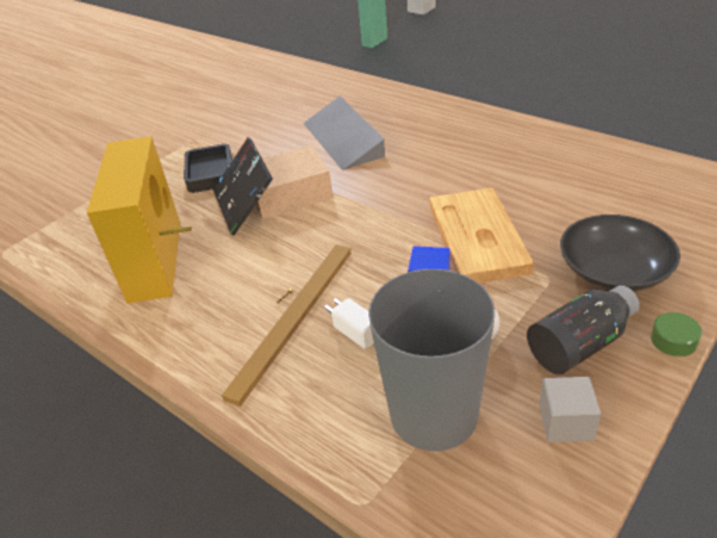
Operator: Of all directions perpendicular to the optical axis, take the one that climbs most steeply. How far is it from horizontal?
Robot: 49 deg
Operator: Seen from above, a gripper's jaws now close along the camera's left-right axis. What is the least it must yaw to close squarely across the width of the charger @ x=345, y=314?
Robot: 38 deg
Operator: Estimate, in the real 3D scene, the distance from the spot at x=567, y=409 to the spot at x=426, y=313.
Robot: 13.9 centimeters
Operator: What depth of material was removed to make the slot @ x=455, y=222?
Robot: 0.5 centimeters
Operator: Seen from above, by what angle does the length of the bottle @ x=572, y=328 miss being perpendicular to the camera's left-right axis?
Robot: 62 deg
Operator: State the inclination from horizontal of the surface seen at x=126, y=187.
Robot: 0 deg
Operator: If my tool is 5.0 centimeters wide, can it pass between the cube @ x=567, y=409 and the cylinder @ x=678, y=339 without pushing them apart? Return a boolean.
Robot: True
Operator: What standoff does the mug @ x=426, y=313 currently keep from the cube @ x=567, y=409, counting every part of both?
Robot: 5.2 centimeters
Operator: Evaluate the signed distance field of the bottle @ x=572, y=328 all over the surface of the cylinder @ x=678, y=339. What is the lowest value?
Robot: 1.7 centimeters
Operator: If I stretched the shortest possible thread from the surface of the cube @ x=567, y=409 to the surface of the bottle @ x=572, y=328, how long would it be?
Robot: 2.1 centimeters
